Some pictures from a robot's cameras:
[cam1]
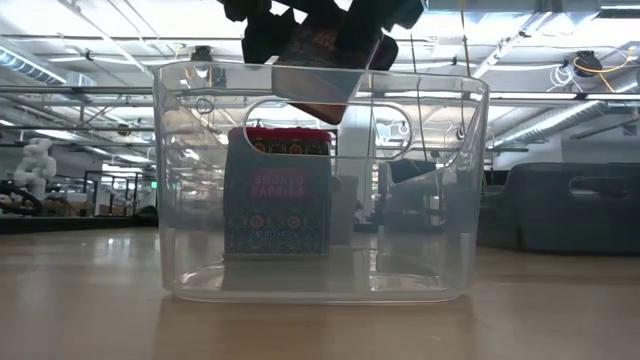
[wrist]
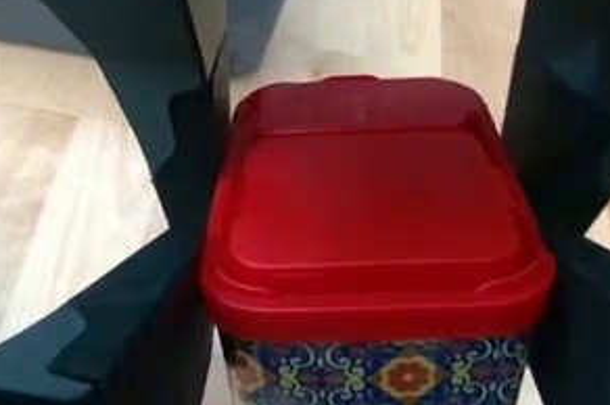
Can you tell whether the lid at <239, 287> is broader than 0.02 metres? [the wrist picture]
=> Yep
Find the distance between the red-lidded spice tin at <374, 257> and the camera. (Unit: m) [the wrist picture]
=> 0.084
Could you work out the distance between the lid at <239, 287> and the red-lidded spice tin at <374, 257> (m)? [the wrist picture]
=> 0.017
